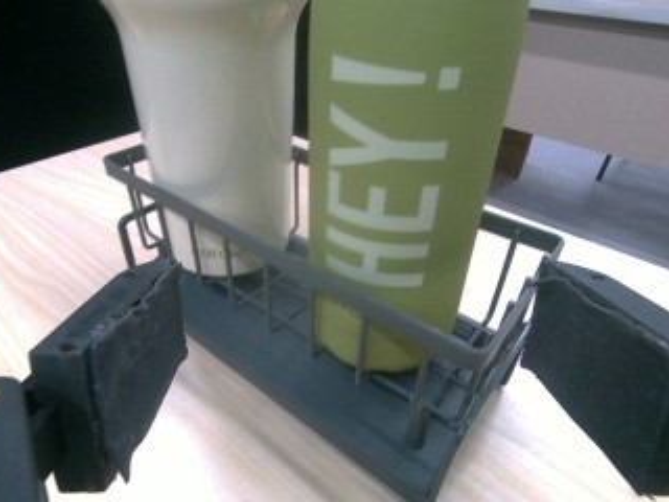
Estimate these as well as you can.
> Please report the distance between the lens and the tumbler located at (216,103). Use centimetres. Tell me briefly.
Somewhere near 20.1 centimeters.
> Is the basket located at (454,346) in front of point (168,151), as seen from the camera?
yes
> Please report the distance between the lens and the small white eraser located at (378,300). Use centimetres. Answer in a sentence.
This image doesn't seem to have a small white eraser in it.
